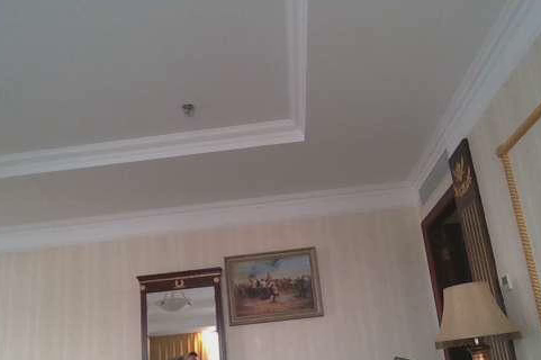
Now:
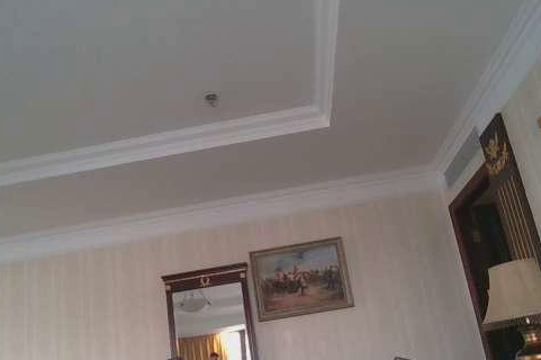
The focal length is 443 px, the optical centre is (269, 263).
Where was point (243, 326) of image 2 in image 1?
[215, 329]
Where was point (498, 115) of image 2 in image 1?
[464, 140]
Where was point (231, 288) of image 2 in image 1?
[206, 291]
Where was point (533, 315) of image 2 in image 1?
[482, 337]
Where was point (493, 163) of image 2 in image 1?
[458, 186]
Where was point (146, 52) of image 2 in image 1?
[123, 62]
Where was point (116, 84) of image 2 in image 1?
[93, 90]
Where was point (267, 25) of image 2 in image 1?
[240, 43]
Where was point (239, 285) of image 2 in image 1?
[212, 289]
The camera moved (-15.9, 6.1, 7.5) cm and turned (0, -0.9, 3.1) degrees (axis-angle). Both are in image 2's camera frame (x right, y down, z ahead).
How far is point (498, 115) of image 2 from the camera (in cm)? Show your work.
Same point in image 1: (464, 140)
Lens distortion: small
Corrected for the turn = (464, 140) rotated by (0, 0.9, -3.1) degrees = (465, 129)
Disparity in x = 465 − 498 = -33 px
Pixels from centre = 465 − 269 = 196 px
Depth = (focal length × move right − pixels from centre × move ahead) / disparity = (443 × (-15.9) − 196 × 7.5) / (-33) = (-7043.7 − 1470) / (-33) = -8513.7 / (-33) = 258.0 cm
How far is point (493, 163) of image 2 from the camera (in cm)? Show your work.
Same point in image 1: (458, 186)
Lens distortion: small
Corrected for the turn = (458, 186) rotated by (0, 0.9, -3.1) degrees = (462, 175)
Disparity in x = 462 − 493 = -31 px
Pixels from centre = 462 − 269 = 193 px
Depth = (focal length × move right − pixels from centre × move ahead) / disparity = (443 × (-15.9) − 193 × 7.5) / (-31) = (-7043.7 − 1447.5) / (-31) = -8491.2 / (-31) = 273.9 cm
